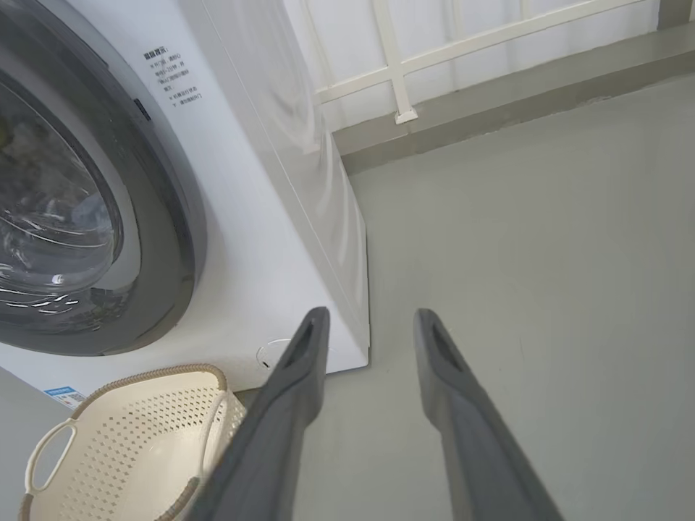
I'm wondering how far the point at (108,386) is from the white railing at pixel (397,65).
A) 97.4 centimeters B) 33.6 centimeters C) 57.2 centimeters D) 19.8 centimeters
A
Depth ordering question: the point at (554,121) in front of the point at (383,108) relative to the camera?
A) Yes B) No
A
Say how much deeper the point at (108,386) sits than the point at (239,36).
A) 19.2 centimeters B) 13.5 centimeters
A
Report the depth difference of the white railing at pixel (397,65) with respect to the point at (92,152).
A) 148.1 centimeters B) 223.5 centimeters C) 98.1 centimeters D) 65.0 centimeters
D
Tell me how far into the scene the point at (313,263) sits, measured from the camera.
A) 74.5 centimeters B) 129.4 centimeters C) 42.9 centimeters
C
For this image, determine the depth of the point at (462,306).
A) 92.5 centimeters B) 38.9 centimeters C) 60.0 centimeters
C
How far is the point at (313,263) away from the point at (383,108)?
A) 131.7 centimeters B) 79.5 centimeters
B
